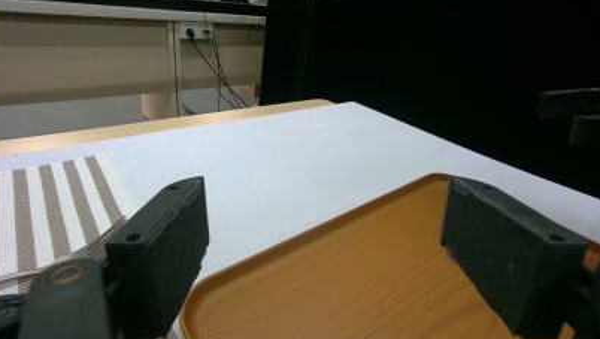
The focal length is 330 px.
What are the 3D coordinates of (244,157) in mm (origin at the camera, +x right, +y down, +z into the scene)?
(-77, -16, 445)

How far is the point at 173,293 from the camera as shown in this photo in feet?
0.245

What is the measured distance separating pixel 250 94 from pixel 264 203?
1.752m

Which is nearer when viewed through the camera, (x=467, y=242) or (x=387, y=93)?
(x=467, y=242)

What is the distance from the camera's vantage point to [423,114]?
3.502 ft

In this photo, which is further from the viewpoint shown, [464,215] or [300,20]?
[300,20]

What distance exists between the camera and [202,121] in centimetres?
61.8

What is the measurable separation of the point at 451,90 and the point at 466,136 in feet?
0.484

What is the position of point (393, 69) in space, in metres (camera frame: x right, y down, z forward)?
(0.326, -0.349, 1.132)

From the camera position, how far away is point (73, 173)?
36.1 cm

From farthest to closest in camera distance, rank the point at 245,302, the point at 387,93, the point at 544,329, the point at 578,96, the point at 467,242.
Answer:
1. the point at 387,93
2. the point at 578,96
3. the point at 245,302
4. the point at 467,242
5. the point at 544,329

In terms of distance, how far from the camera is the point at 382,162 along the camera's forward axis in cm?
48.7

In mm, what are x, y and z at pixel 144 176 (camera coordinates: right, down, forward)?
(-180, 9, 373)

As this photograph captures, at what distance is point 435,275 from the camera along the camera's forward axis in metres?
0.288

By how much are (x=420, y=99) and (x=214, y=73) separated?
109.4cm

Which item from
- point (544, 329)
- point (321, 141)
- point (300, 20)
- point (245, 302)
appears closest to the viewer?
point (544, 329)

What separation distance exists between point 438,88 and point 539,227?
105.2 cm

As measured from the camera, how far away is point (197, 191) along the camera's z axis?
0.296ft

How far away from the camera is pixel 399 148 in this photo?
0.541 m

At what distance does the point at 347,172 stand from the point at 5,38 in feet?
4.445

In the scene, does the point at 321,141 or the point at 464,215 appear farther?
the point at 321,141

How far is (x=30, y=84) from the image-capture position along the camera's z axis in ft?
3.965

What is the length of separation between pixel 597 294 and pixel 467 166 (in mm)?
500
